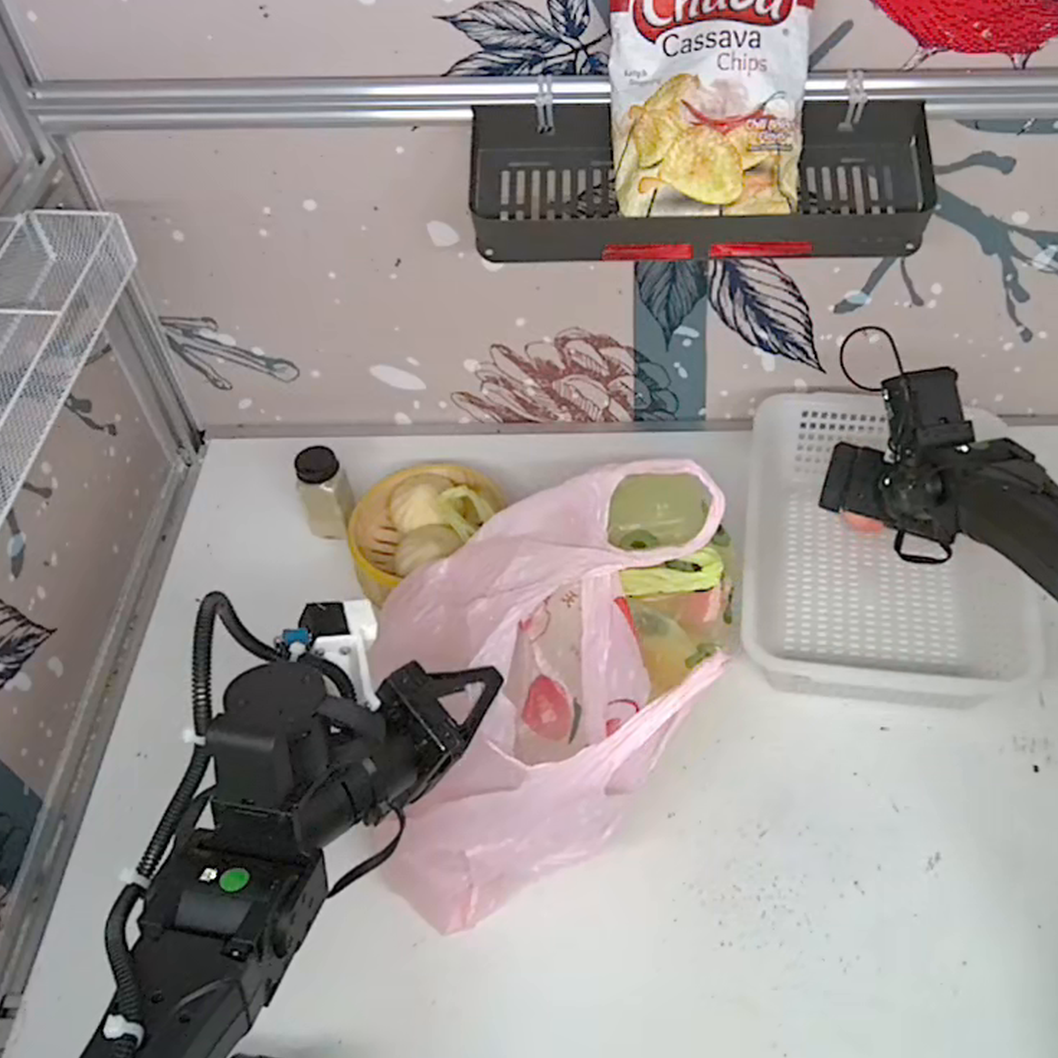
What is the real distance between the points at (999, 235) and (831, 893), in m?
0.698
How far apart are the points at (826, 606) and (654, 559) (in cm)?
32.8
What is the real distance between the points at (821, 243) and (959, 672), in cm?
42.7
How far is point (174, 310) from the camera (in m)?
1.154
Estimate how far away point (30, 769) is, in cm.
97.6
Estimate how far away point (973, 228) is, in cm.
111.0
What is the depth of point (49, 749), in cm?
100.1
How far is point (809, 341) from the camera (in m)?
1.216
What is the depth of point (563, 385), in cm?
124.0
